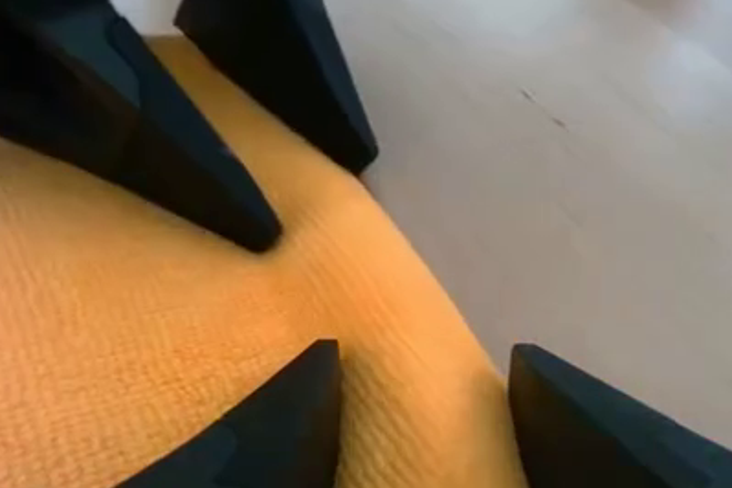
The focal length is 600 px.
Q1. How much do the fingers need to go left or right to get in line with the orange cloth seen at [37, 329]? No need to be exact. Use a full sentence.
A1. Measured left/right from the fingertips, the orange cloth sits 0.08 m to the left.

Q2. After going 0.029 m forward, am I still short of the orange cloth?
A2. No

